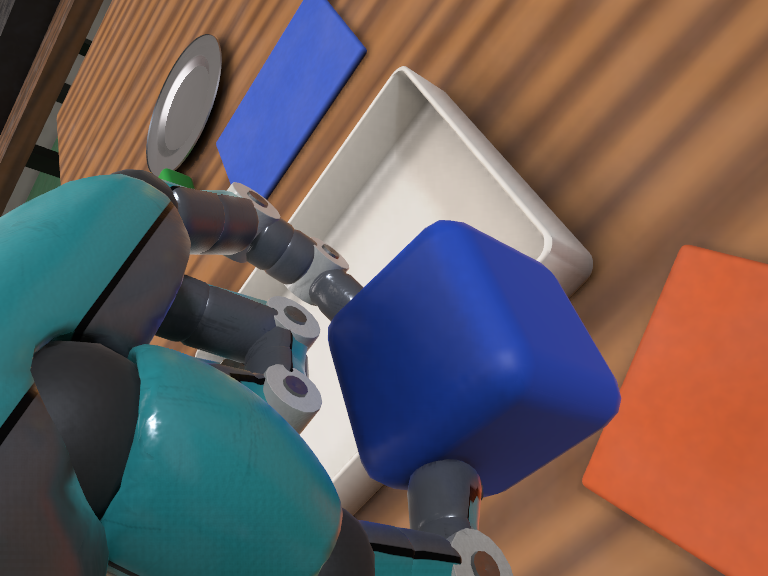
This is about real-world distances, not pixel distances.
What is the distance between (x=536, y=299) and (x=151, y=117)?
69.2cm

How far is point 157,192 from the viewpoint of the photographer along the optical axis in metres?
0.083

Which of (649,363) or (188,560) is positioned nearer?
(188,560)

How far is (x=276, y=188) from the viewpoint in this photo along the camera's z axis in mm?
493

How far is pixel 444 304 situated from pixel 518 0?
1.005 feet

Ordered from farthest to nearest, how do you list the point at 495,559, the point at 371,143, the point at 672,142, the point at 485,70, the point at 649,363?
the point at 371,143 → the point at 485,70 → the point at 672,142 → the point at 649,363 → the point at 495,559

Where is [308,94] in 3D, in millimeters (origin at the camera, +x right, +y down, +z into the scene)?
(-55, -141, 480)

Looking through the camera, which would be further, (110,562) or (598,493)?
(598,493)

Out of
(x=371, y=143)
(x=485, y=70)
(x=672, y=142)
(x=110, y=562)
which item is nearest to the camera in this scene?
(x=110, y=562)

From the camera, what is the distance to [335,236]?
416 millimetres

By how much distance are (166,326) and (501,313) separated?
0.163ft

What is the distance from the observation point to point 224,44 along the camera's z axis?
0.639m

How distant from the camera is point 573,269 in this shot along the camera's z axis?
0.873 ft

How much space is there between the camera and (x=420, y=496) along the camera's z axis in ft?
0.300

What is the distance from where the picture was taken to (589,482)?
24.9 centimetres

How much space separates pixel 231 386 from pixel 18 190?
17.887 feet

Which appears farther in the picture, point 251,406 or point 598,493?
point 598,493

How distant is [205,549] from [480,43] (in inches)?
13.89

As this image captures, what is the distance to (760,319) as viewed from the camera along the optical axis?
21.9 cm

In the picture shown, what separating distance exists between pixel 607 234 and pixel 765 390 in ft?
0.294

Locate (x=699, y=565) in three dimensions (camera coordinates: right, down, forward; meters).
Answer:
(0.105, 0.093, 0.219)

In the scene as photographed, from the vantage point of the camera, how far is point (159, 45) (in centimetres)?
78.9

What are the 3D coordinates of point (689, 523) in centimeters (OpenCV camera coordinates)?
(10.2, 7.9, 21.9)
